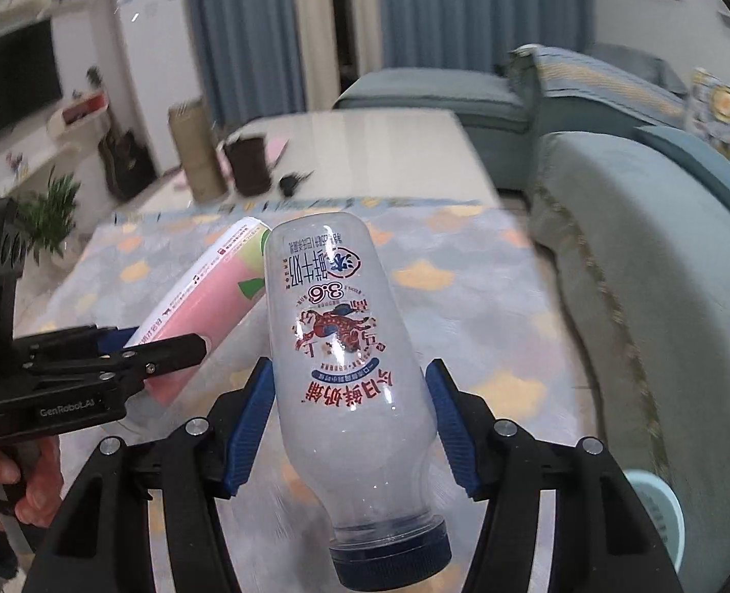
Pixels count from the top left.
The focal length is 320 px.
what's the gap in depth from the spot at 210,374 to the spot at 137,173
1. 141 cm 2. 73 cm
1. 141 cm

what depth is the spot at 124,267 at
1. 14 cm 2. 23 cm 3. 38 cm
3. 38 cm

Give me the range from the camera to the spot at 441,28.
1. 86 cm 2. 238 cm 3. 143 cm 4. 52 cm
3. 143 cm

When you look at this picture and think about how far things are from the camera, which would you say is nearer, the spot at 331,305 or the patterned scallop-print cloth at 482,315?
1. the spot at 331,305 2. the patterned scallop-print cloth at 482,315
1. the spot at 331,305

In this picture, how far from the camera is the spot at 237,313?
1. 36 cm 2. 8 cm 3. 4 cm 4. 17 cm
4. 17 cm

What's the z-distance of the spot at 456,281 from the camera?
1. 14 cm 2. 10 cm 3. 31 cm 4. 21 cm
3. 31 cm

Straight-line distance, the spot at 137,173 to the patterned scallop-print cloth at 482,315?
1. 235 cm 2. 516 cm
1. 235 cm

